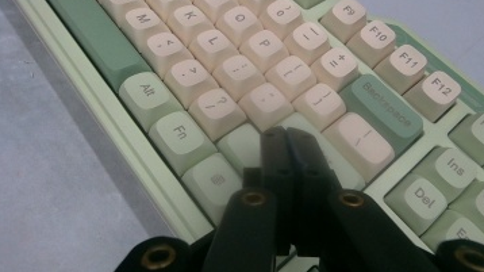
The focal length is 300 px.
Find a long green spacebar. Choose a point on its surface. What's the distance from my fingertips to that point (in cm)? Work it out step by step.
Where the fingertips would meet: at (283, 161), depth ≈ 11.2 cm
Long green spacebar: at (114, 56), depth ≈ 12.3 cm
Forward = object depth - fingertip depth = 12.3 - 11.2 = 1.1 cm
Right of the fingertips ≈ -7.0 cm
Down from the fingertips ≈ -4.4 cm
Total distance = √(forward² + right² + down²) = √(1.1² + (-7.0)² + (-4.4)²) = 8.3 cm
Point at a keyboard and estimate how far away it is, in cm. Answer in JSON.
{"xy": [202, 62], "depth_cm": 13.1}
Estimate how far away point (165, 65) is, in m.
0.124
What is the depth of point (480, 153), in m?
0.122
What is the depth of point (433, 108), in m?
0.129
